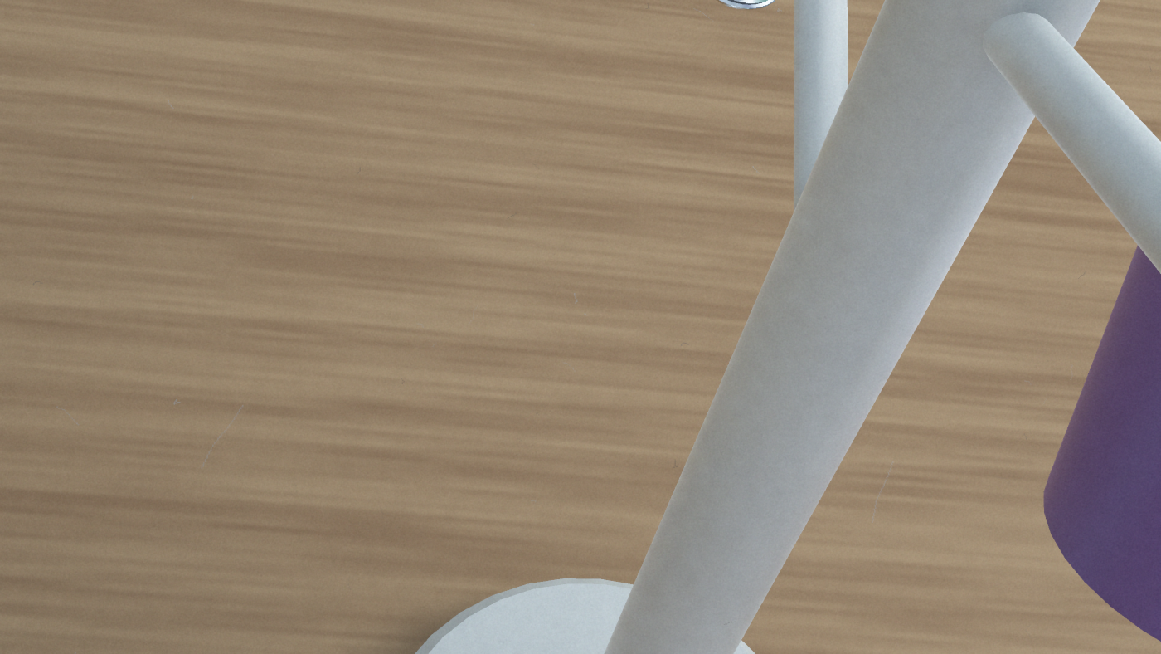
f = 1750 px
Is the point at <813, 502> more distant from the camera than 10 cm? Answer: yes
Is the point at <628, 577> more distant from the camera than 98 cm? Answer: no
Is the point at <677, 617> more distant from the camera than 70 cm? Answer: no
Is the point at <444, 597> more distant from the camera than 53 cm? Answer: no
